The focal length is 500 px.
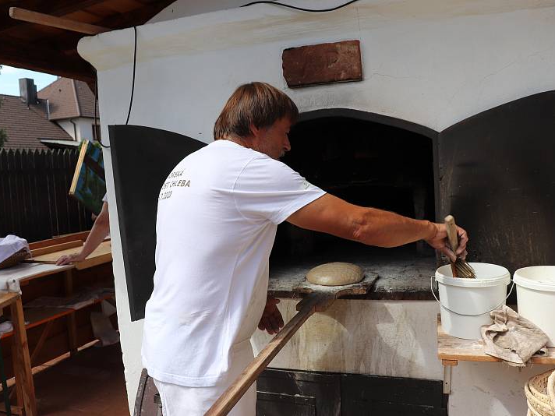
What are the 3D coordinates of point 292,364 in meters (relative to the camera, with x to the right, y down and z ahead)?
(0.07, 0.77, 2.45)

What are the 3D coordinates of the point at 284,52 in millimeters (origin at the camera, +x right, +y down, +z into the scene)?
(31, -727, 2332)

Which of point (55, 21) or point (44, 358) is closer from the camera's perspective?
point (55, 21)

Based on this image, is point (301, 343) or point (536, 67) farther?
point (301, 343)

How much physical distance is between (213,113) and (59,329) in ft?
11.2

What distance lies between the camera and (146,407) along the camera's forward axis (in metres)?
2.51

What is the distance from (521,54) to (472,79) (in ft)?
0.67

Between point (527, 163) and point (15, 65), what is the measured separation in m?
3.15

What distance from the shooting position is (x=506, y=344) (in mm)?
1705

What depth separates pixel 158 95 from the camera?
261 cm

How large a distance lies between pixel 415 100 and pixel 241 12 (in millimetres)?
889

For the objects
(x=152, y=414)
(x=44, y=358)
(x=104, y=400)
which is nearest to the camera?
(x=152, y=414)

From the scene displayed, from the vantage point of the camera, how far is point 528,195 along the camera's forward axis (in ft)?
6.63

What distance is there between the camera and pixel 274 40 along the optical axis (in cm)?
237

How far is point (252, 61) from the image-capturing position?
7.96ft

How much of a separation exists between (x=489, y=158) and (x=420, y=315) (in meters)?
0.75

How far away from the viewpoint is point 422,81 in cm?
217

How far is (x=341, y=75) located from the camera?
225 cm

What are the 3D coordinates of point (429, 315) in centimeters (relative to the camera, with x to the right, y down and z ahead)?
(68, 48, 224)

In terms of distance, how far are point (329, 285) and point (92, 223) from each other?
19.7 feet

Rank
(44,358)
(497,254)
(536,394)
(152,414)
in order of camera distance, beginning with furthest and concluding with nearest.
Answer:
(44,358) → (152,414) → (497,254) → (536,394)

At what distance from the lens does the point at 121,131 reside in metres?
2.52
